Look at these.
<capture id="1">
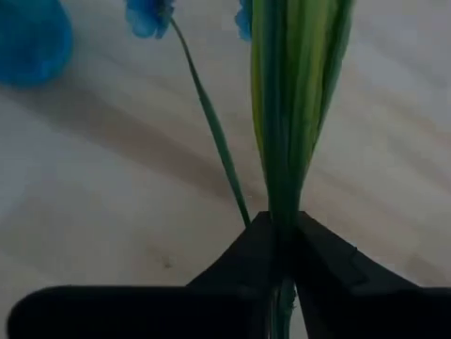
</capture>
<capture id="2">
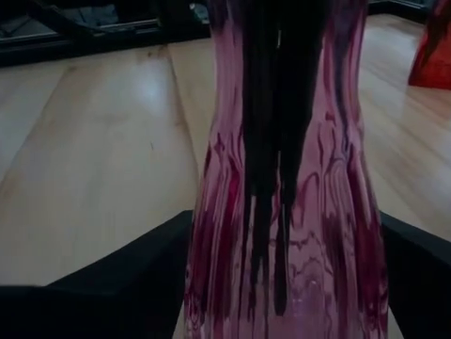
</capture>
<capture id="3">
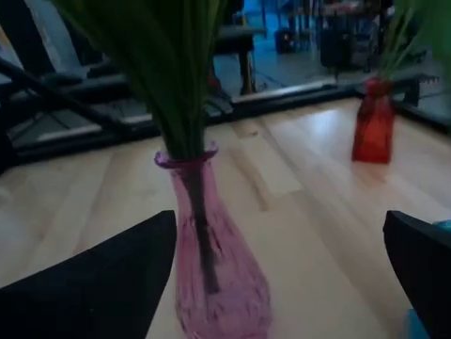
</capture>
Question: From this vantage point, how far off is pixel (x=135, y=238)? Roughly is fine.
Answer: Approximately 0.08 metres

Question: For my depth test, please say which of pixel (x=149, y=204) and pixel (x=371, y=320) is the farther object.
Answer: Pixel (x=149, y=204)

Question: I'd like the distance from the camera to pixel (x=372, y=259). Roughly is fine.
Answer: Approximately 0.26 metres

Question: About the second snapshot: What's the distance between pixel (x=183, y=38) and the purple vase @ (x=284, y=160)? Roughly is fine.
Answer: Approximately 0.45 metres

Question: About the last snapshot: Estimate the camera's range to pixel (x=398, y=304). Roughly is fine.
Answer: Approximately 0.22 metres

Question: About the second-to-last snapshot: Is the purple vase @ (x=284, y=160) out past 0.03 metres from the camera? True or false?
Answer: True

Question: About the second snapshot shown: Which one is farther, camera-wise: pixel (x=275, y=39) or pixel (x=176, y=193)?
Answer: Pixel (x=176, y=193)

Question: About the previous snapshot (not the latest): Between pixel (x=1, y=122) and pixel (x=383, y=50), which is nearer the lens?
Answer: Pixel (x=1, y=122)

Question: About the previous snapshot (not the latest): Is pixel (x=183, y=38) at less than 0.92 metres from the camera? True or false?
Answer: True

